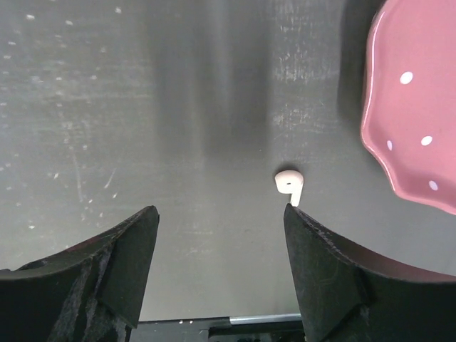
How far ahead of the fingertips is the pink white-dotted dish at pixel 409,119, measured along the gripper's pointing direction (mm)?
45 mm
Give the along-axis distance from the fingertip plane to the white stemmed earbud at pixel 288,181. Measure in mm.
32 mm
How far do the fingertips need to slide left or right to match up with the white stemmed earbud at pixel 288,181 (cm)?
4.3 cm right
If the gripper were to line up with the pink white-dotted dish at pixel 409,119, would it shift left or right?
Right
